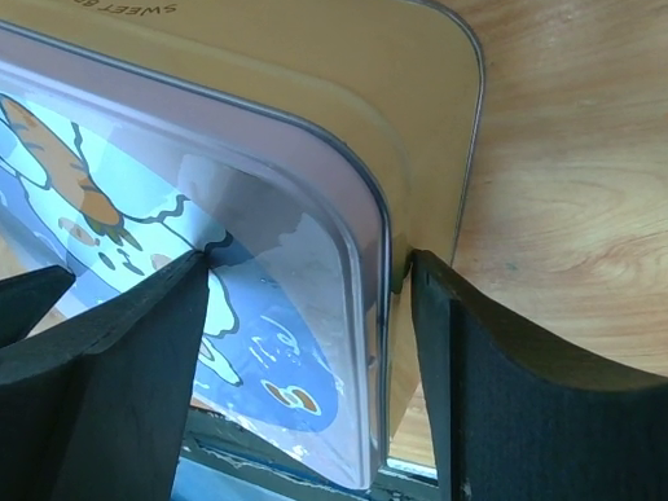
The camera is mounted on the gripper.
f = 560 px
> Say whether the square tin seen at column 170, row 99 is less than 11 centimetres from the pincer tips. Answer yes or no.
Yes.
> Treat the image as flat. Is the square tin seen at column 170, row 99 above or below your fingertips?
Above.
